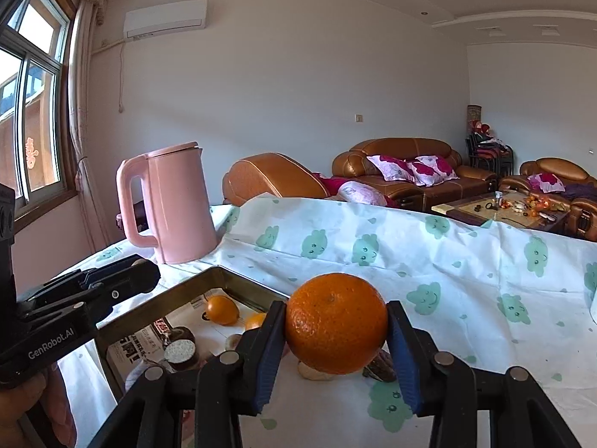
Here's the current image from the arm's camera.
Q1. Give me the width of the orange at (336, 323), please. Measure in centimetres. Answer in JSON.
A1. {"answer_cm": 4.4}

